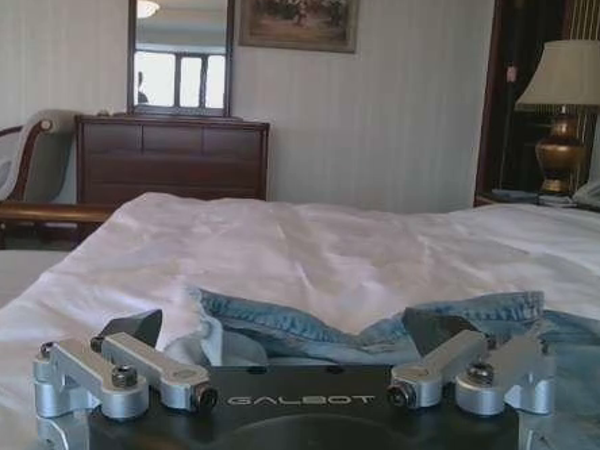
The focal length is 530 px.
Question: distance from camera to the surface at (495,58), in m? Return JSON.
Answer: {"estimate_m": 3.76}

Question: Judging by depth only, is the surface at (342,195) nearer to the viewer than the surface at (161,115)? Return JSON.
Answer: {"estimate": false}

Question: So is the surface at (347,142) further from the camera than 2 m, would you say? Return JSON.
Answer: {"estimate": true}

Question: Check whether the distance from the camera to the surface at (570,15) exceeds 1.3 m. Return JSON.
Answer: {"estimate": true}

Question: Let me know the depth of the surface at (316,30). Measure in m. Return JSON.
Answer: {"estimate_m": 3.64}

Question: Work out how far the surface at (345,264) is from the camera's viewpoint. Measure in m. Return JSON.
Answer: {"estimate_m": 1.07}

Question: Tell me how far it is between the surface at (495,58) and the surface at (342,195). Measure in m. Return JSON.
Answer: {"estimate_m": 1.42}

